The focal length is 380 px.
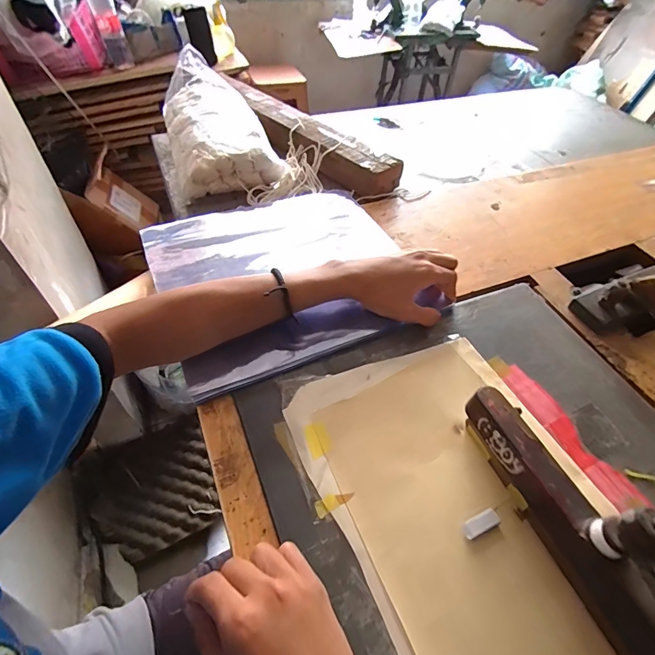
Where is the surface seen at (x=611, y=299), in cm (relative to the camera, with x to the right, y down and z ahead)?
(33.8, -3.4, 45.7)

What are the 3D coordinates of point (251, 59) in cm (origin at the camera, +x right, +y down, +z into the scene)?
(-42.4, -149.2, 213.3)

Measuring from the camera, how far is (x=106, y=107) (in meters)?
1.22

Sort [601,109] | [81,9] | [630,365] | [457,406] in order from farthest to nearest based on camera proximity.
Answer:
1. [81,9]
2. [601,109]
3. [630,365]
4. [457,406]

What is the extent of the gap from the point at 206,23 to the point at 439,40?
4.739ft

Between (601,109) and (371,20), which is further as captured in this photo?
(371,20)

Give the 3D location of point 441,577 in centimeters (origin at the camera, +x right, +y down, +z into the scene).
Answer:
(8.6, 18.7, 28.7)

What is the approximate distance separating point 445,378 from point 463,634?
20.8cm

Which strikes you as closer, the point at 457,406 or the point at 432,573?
the point at 432,573

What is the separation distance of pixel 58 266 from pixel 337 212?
70.0 centimetres

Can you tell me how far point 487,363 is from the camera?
1.375 ft

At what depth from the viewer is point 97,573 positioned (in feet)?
3.36

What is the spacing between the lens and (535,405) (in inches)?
15.34

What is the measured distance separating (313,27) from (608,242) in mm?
2238

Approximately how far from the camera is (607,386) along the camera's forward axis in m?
0.41

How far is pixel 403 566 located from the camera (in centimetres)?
29.1

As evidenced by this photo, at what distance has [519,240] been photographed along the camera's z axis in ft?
1.88

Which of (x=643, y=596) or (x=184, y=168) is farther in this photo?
(x=184, y=168)

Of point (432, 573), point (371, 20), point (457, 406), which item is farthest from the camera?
point (371, 20)

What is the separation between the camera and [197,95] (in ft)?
2.19

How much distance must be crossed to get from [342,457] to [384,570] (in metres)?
0.09

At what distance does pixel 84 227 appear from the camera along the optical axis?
46.20 inches

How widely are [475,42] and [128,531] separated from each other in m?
2.75
